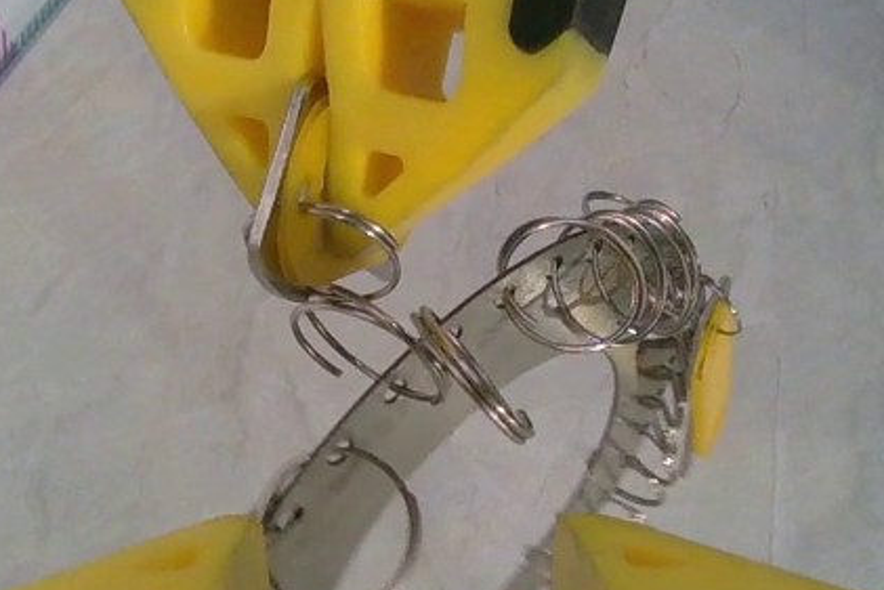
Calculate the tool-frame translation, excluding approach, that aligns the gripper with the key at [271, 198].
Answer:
You'd move 1.4 centimeters left and 4.0 centimeters up.
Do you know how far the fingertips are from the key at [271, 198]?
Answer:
Distance is 4.3 centimeters.
